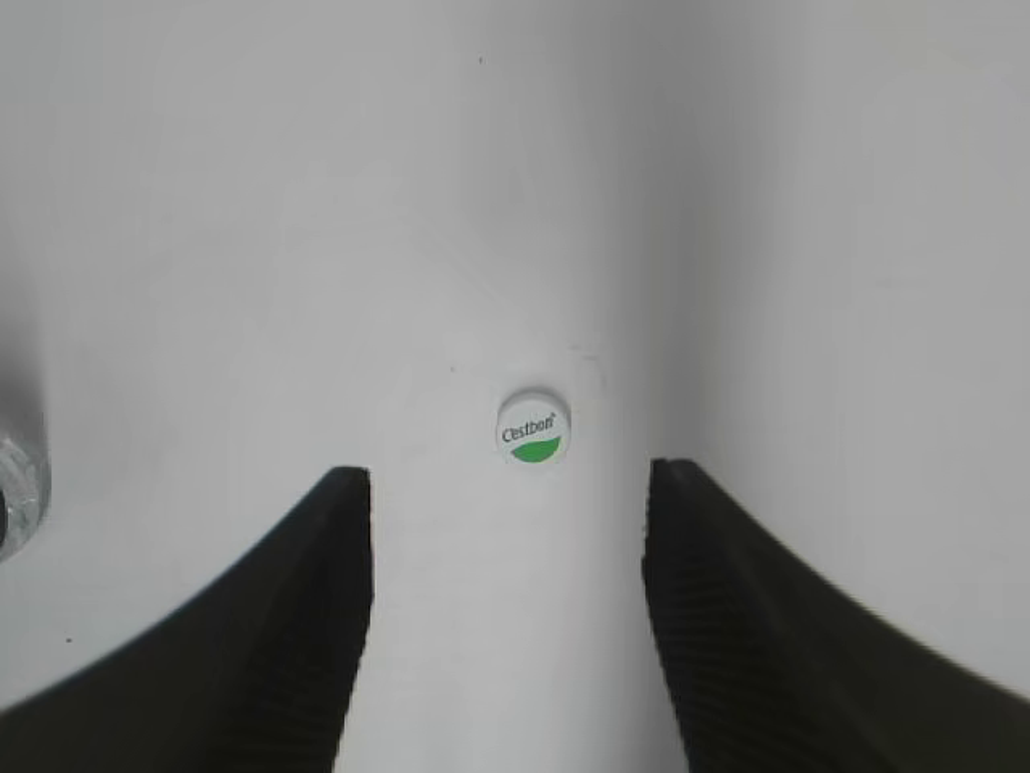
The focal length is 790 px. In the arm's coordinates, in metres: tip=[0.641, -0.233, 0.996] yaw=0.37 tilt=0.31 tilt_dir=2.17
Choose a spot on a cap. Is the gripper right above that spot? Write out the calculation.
Cap: pixel (531, 424)
Where the gripper would land: (538, 356)
Gap right in the image ≈ -0.002 m
Gap up in the image ≈ -0.027 m
Image right, in the arm's axes = (cos(yaw), sin(yaw)) = (cos(0.37), sin(0.37)) = (0.932, 0.362)
Image up, in the arm's axes = (-sin(yaw), cos(yaw)) = (-0.362, 0.932)
Move = gap right × image right + gap up × image up = -0.002 × (0.932, 0.362) + (-0.027) × (-0.362, 0.932) = (0.008, -0.026) m
New position = tip + move = (0.641, -0.233) + (0.008, -0.026) = (0.649, -0.259) m
Distance to move = √(0.008² + (-0.026)²) = 0.027 m
Lined up (within 0.02 m)? 0.027 ≥ 0.02, so no
